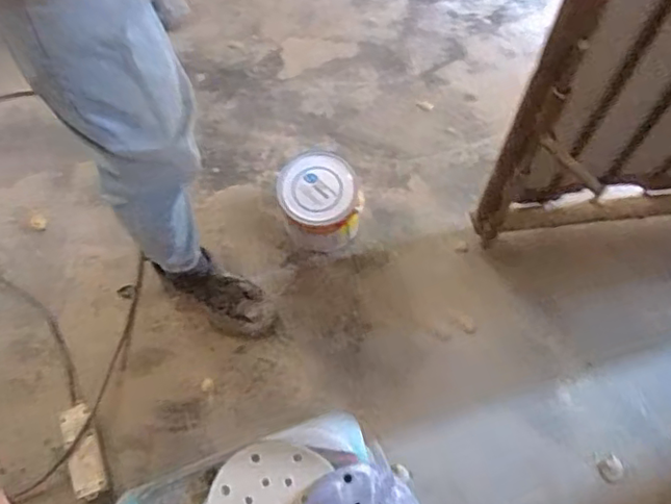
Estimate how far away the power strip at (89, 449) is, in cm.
112.5
